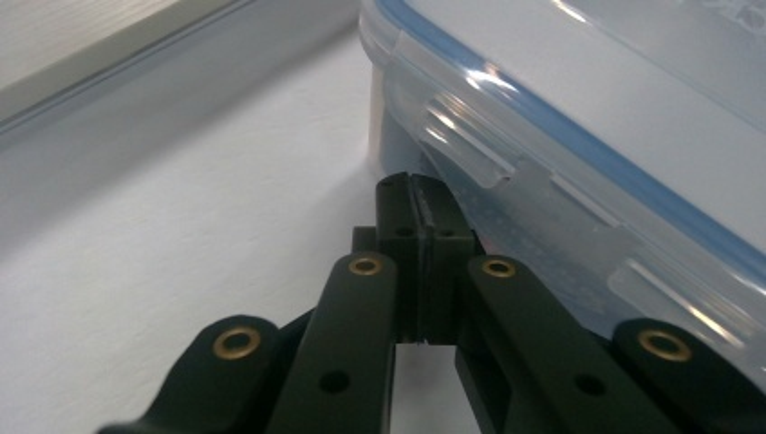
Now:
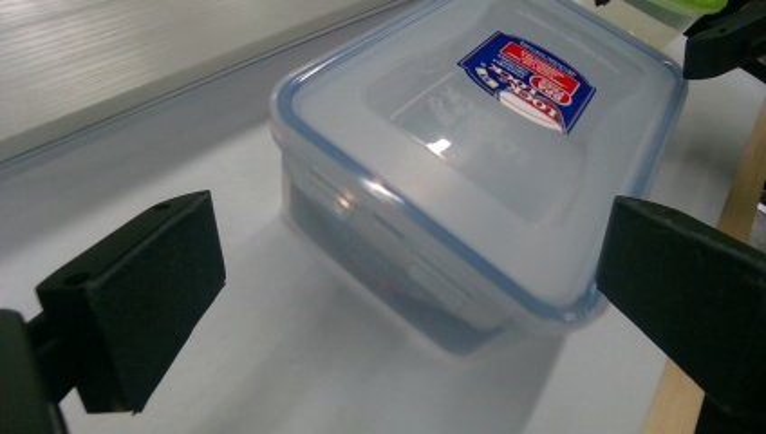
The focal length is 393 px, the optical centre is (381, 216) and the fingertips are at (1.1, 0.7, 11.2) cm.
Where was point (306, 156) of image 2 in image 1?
[425, 74]
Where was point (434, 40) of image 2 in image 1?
out of view
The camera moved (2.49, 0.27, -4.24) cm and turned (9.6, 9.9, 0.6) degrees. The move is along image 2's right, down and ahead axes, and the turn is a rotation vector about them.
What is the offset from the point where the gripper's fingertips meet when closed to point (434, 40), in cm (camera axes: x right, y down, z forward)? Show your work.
In image 1: out of view, so can't triangulate
Depth by eye ≈ 16.2 cm
Right of the camera = (x − centre x) × depth ÷ focal length = (434 − 381) × 16.2 ÷ 393 = 2.2 cm
Down from the camera = (y − centre y) × depth ÷ focal length = (40 − 216) × 16.2 ÷ 393 = -7.3 cm
Offset = (right, down, depth) − fingertips = (2.2, -7.3, 16.2) − (1.1, 0.7, 11.2) = (1.1, -8.0, 5.0) cm
Between the fingers? no
